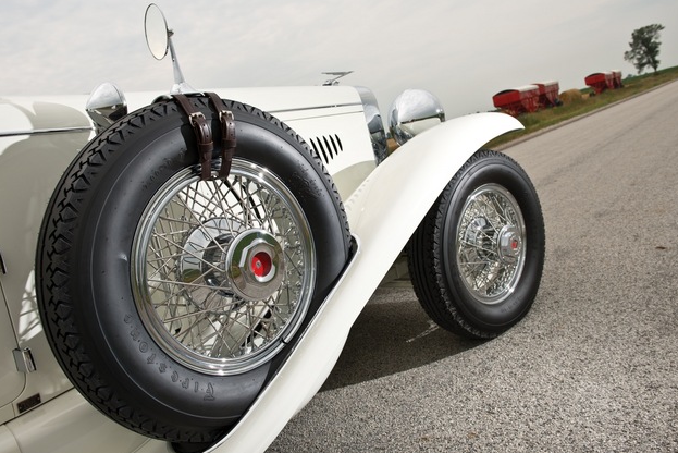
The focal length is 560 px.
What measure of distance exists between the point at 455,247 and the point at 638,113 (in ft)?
51.7

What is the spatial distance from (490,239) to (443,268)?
47cm

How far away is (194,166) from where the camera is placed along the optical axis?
1.87 meters

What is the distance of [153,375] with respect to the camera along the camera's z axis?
1.63 m

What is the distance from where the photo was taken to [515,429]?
2.00 m

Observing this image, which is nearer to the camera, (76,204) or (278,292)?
(76,204)

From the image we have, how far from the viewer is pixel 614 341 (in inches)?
98.3

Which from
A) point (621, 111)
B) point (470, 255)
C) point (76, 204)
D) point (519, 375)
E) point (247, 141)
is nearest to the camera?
point (76, 204)

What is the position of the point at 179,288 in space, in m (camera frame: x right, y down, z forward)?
(-0.52, 0.20, 1.83)

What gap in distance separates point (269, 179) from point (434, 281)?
96 centimetres

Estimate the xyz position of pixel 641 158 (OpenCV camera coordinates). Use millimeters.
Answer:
(4063, -913, 7516)

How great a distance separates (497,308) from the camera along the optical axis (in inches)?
109

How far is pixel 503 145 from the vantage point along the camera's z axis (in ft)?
50.7

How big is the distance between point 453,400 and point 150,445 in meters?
1.18

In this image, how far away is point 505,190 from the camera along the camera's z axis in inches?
118

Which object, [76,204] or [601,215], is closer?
[76,204]

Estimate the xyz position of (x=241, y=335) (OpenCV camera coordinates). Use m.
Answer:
(-0.37, 0.41, 2.12)

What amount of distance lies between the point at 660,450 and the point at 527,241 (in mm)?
1464

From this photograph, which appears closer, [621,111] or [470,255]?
[470,255]

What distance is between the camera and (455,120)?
3.07 meters

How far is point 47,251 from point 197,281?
1.51 ft

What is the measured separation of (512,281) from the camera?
2.96m

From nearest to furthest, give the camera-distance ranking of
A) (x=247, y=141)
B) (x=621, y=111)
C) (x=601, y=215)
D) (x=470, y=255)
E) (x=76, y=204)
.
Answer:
(x=76, y=204) < (x=247, y=141) < (x=470, y=255) < (x=601, y=215) < (x=621, y=111)
